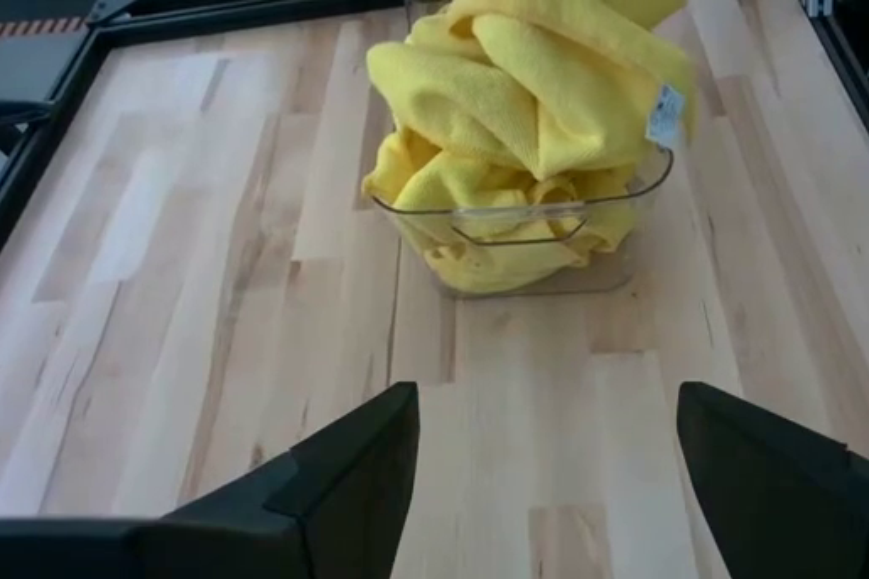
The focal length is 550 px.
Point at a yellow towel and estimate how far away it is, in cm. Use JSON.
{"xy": [520, 81], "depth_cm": 28.9}
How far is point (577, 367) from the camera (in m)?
0.348
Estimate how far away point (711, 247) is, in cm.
38.0
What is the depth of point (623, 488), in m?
0.308
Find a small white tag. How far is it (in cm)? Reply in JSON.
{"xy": [662, 125], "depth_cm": 28.8}
